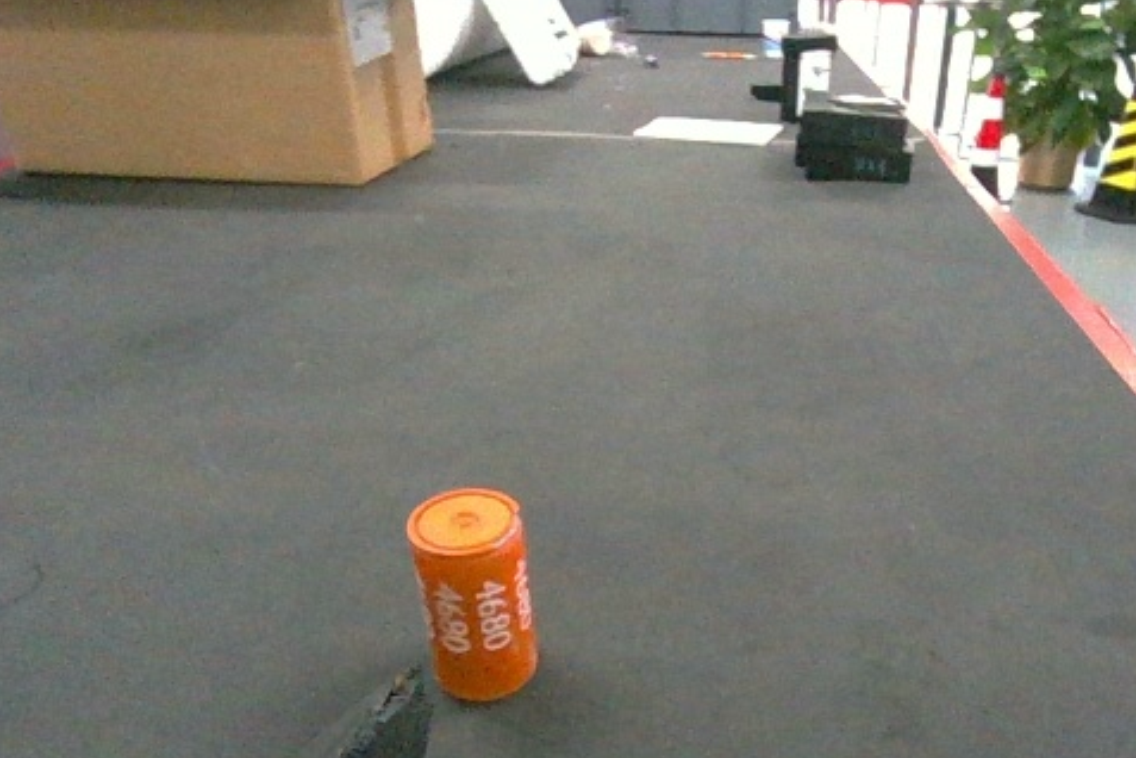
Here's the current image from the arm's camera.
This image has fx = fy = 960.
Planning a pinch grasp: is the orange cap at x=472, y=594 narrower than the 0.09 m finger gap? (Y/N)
Y

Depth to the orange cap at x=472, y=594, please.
37.8 cm

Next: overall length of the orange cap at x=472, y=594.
9.1 cm

